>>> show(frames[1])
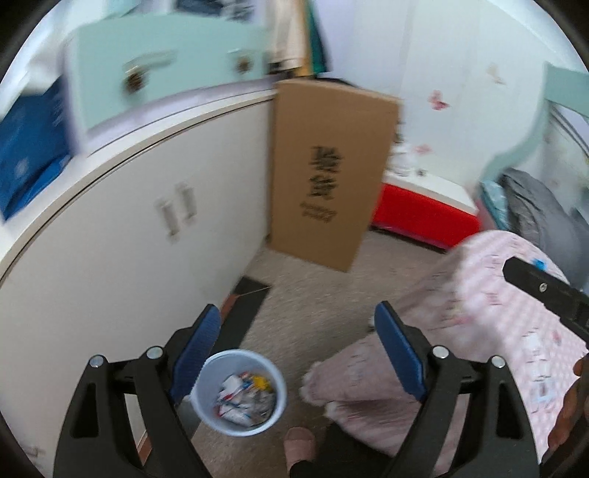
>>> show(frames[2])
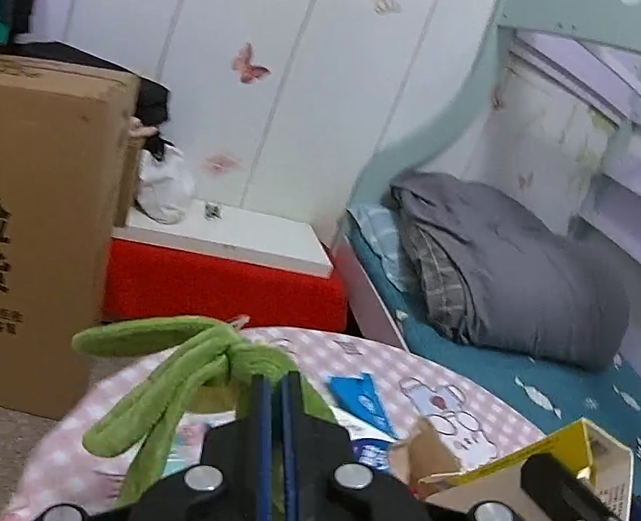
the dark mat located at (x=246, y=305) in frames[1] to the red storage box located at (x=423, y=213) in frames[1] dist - 104 centimetres
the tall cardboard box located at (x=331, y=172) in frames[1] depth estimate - 80 centimetres
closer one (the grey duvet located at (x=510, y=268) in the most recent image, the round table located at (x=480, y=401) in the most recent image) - The round table
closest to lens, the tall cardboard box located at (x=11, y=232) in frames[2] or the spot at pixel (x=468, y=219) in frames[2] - The tall cardboard box located at (x=11, y=232) in frames[2]
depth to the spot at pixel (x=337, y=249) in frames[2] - 165 centimetres
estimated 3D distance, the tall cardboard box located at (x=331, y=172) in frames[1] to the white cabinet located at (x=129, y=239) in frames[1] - 69 centimetres
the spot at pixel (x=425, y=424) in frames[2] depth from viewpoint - 33 centimetres
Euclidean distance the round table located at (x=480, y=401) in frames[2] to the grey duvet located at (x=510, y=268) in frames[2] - 77 centimetres
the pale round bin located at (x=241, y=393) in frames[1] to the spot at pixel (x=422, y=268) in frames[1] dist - 113 centimetres
